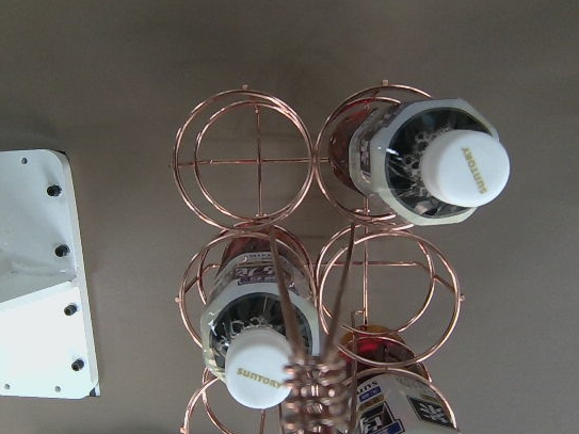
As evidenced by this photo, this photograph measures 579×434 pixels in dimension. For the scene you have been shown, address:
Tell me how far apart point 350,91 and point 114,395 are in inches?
15.28

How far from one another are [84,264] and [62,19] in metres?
0.233

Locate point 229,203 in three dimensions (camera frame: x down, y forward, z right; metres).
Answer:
(-0.013, 0.459, -0.056)

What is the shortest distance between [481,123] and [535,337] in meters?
0.299

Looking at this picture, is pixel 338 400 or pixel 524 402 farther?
pixel 524 402

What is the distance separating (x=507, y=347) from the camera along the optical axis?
45.3cm

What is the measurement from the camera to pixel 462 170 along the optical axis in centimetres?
20.7

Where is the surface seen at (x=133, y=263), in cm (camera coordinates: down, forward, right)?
(4.6, 48.4, -15.4)

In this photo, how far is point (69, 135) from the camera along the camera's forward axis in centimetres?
46.7

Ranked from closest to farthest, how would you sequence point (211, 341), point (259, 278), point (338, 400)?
1. point (338, 400)
2. point (211, 341)
3. point (259, 278)

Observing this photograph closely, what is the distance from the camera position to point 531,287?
17.34 inches

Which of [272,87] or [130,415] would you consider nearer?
[272,87]

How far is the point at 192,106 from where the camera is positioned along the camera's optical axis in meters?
0.447

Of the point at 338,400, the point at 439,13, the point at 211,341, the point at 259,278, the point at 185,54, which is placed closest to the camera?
the point at 338,400

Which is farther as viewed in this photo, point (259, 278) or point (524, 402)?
point (524, 402)

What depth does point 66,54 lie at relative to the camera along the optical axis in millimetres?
453

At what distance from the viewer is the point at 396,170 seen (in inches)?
9.33

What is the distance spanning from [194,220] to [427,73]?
0.797ft

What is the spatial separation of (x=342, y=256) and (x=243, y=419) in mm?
199

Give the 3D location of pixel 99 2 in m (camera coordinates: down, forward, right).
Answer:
(-0.193, 0.440, -0.171)

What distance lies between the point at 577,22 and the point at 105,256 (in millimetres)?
460

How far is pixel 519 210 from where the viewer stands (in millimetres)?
429

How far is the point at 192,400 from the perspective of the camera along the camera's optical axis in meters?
0.489
